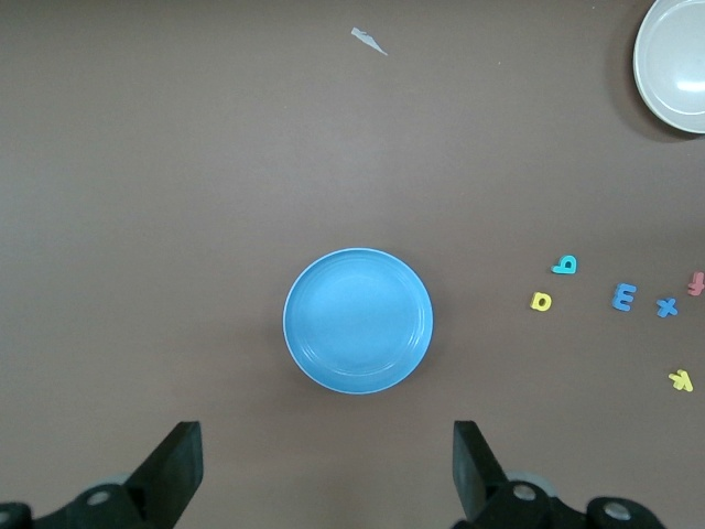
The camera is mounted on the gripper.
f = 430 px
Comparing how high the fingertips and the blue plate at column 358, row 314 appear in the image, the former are lower.
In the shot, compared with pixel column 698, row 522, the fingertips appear higher.
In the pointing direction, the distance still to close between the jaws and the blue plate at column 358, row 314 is 41 centimeters.
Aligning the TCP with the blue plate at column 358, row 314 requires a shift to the right.
